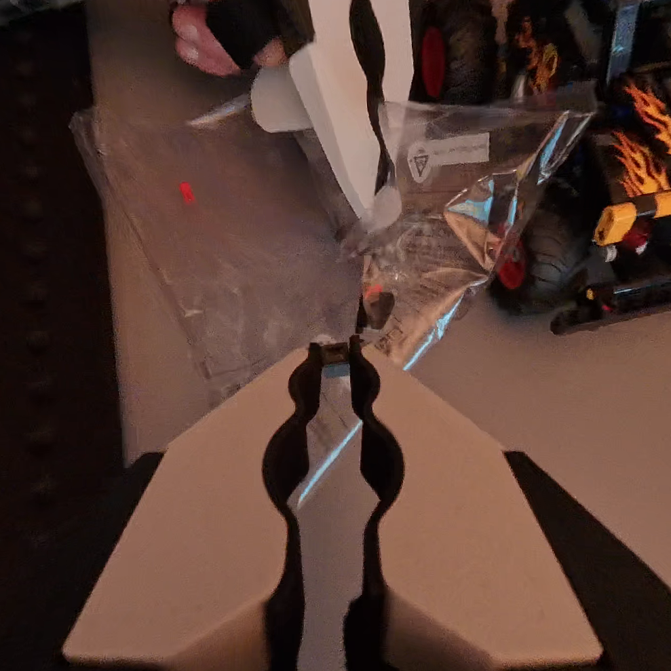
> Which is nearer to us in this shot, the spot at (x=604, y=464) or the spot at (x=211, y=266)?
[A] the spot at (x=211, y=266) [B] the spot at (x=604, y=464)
B
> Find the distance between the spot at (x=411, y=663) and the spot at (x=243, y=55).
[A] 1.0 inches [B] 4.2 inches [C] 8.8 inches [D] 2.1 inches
C
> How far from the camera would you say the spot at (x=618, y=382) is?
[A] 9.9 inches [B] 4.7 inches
A
